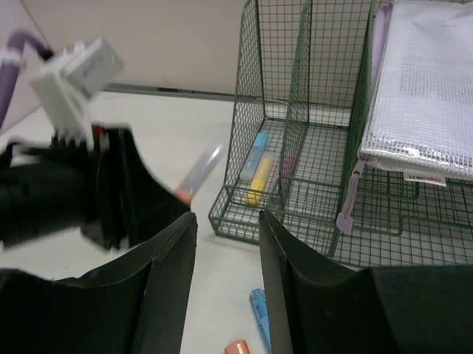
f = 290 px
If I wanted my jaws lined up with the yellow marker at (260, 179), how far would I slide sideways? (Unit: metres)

right by 0.044

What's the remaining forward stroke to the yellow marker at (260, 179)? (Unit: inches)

9.0

